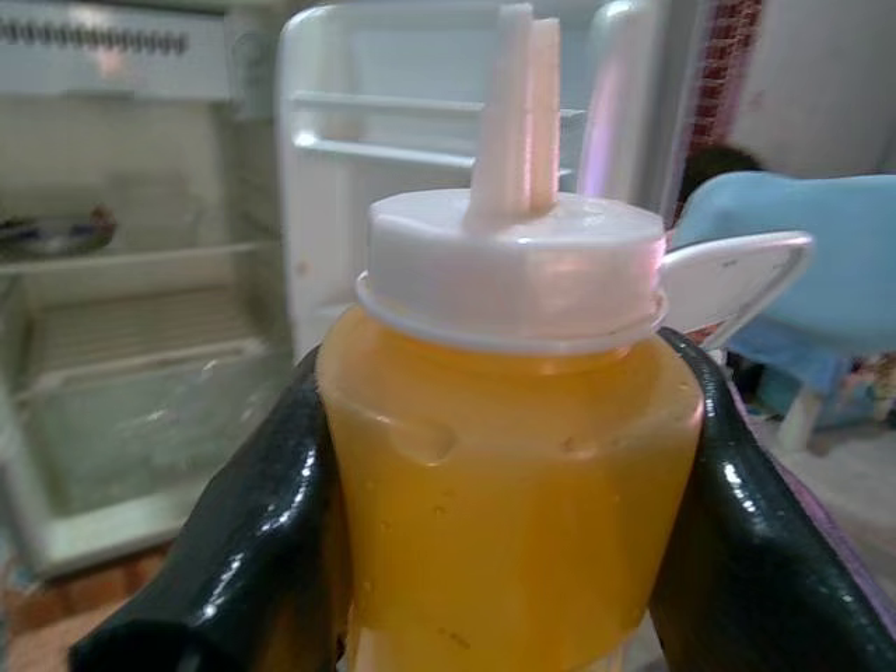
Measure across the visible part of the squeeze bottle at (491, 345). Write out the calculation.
True span: about 4.0 cm
Opposite edges: (318, 364), (655, 328)
Span in the image = sqrt((655 - 318)^2 + (364 - 328)^2) = 339 px
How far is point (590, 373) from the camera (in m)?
0.06
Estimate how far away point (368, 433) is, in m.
0.06
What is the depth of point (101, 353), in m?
0.85
